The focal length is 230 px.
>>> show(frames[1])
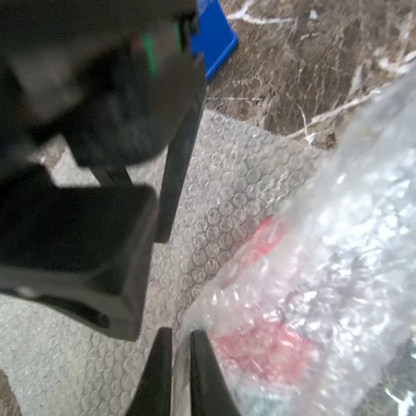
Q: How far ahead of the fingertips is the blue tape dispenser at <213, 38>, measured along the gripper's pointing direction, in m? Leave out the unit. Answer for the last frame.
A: 0.151
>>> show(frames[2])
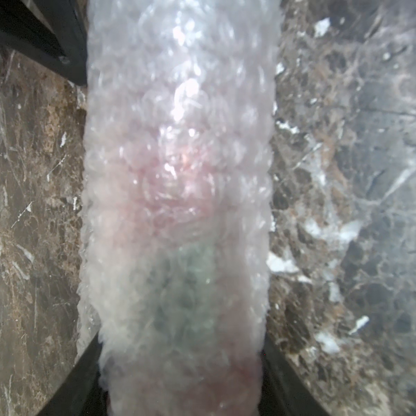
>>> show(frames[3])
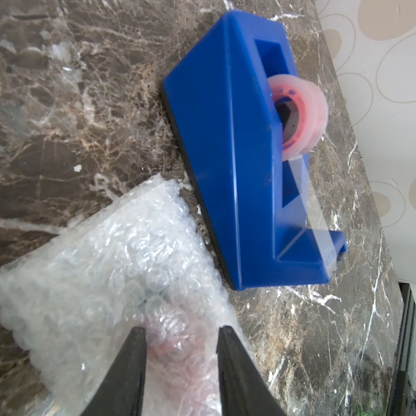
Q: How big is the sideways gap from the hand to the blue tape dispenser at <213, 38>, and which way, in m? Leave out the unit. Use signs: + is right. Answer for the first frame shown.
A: 0.025
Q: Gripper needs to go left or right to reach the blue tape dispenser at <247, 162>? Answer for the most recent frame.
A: right
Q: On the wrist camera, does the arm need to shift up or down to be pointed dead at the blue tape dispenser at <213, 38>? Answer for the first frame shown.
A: up
